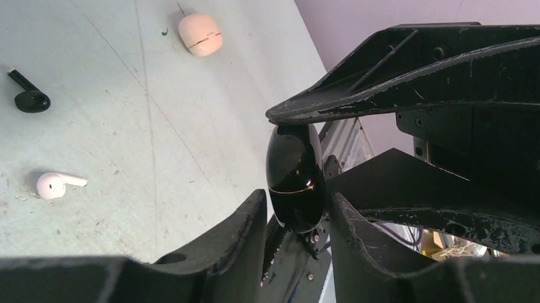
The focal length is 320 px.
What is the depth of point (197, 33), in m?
0.35
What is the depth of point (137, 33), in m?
0.31
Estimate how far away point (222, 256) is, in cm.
7.7
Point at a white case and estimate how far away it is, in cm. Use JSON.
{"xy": [201, 34], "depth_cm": 35.0}
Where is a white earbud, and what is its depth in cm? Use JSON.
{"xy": [57, 184], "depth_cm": 21.3}
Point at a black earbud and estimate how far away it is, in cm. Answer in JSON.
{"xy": [26, 96], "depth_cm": 21.3}
